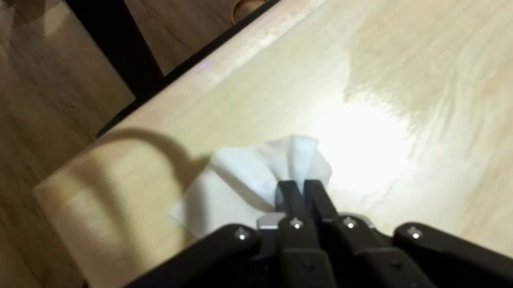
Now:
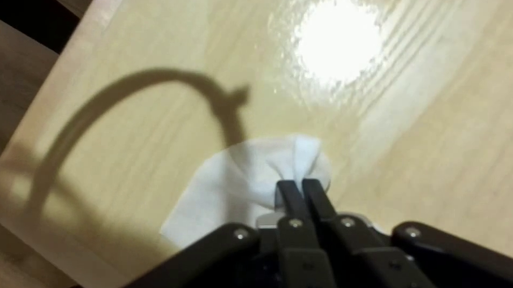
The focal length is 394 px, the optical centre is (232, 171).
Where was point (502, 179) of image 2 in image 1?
out of view
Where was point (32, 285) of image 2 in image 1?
out of view
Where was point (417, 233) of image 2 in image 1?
on the gripper
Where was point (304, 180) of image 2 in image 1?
moved
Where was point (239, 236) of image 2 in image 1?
on the gripper
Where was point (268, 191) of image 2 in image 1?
moved
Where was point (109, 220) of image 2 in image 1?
hidden
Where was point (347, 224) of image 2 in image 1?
on the gripper
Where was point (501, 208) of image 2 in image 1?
out of view
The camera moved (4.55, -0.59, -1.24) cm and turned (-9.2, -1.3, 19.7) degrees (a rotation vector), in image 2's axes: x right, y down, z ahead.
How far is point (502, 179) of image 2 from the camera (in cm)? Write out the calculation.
Match in image 1: out of view, so can't triangulate
Depth: about 15.6 cm
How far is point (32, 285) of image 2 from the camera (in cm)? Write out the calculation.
Match in image 1: out of view, so can't triangulate
Depth: about 105.9 cm
